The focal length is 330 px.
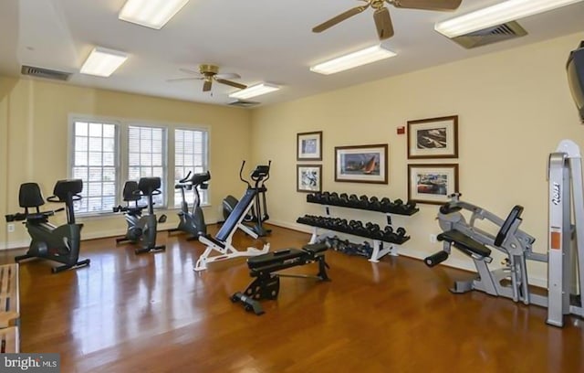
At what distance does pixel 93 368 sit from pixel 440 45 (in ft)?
14.5

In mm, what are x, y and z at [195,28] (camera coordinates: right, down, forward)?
(-974, -1593, 3303)

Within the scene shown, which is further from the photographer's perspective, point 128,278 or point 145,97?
point 145,97

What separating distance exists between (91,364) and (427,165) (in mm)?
4355

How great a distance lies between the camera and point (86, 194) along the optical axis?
5.98m

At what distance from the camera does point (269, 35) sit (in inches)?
136

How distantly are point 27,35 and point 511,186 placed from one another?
568 centimetres

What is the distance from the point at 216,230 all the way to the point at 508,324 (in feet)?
17.6

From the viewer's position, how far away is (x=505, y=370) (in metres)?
2.18

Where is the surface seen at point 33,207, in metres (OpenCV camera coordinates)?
(-4.05, 0.34, 5.11)

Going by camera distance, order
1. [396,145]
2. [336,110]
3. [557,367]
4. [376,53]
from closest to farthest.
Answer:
1. [557,367]
2. [376,53]
3. [396,145]
4. [336,110]

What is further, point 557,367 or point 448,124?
point 448,124

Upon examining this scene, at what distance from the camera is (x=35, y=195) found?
470cm

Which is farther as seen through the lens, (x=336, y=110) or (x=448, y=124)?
(x=336, y=110)

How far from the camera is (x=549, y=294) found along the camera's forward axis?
286 centimetres

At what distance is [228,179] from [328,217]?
120 inches

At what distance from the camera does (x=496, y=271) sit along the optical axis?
3.52 m

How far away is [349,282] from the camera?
3.85m

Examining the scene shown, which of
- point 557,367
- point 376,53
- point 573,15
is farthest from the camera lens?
point 376,53

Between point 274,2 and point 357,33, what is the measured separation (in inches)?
41.8

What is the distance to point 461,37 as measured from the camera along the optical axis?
341 centimetres

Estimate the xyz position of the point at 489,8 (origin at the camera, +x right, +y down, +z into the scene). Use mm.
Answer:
(1723, -1548, 2846)

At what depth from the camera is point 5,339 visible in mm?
1854
